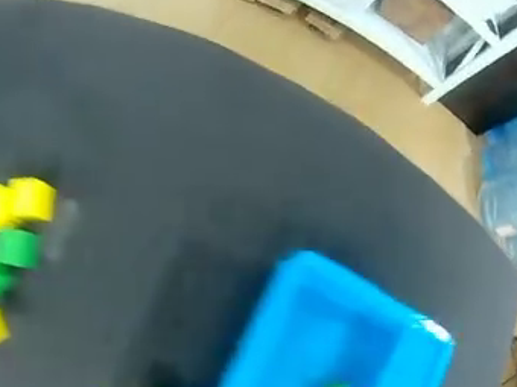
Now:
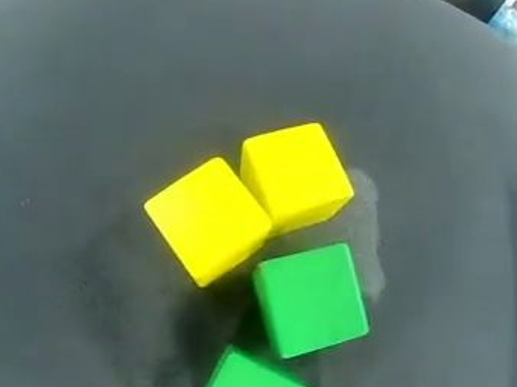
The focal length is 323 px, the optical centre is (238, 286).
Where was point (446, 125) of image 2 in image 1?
[149, 190]
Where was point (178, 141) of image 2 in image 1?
[21, 172]
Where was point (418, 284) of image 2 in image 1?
[76, 265]
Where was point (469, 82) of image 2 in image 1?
[207, 161]
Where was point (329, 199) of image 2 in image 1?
[32, 218]
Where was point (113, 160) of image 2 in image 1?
[0, 172]
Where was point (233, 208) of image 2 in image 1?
[6, 212]
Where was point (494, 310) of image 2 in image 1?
[120, 299]
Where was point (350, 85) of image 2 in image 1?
[102, 158]
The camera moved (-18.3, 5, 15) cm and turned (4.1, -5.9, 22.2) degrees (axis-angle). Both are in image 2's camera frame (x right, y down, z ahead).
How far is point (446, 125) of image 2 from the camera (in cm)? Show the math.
Match in image 1: (149, 190)
Lens distortion: too large to triangulate
Depth ≈ 12.8 cm
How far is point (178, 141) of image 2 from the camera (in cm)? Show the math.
Match in image 1: (21, 172)
Lens distortion: too large to triangulate
Depth ≈ 12.3 cm
